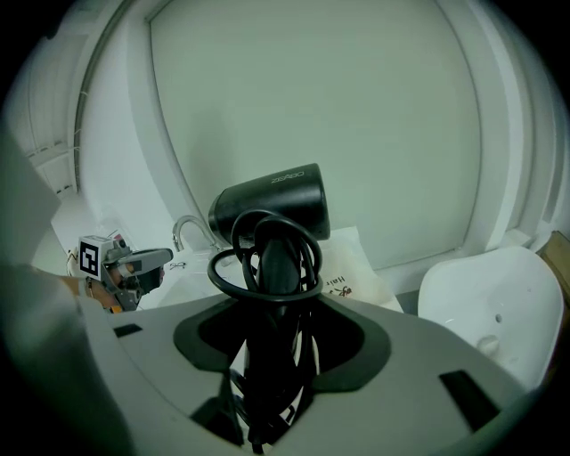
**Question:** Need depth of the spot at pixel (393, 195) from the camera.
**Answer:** 45.5cm.

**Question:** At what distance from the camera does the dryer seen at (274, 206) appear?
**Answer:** Depth: 11.1cm.

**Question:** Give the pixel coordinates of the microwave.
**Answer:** I can't see the microwave here.

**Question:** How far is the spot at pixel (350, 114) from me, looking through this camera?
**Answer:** The camera is 35.4cm from the spot at pixel (350, 114).

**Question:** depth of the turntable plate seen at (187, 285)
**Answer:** I'd need a view that shows the turntable plate, and this one doesn't.

